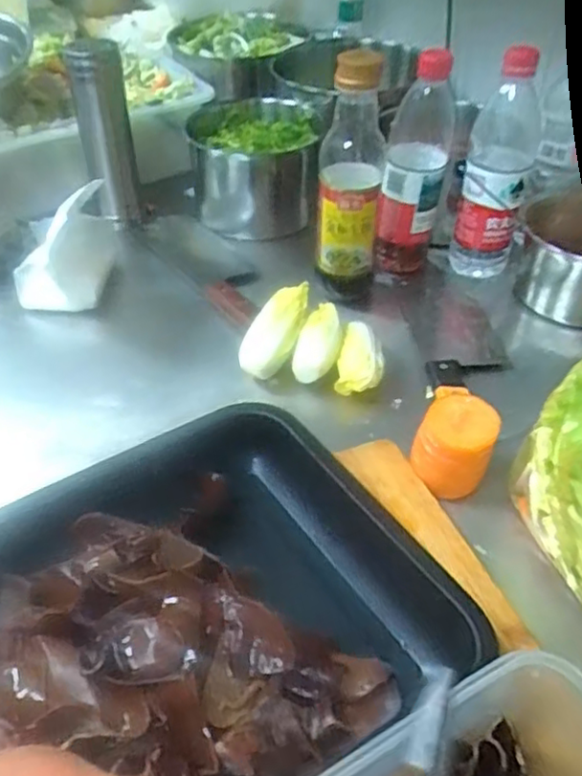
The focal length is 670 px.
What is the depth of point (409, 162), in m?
0.715
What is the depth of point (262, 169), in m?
0.843
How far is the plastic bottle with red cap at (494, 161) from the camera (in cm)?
73.1
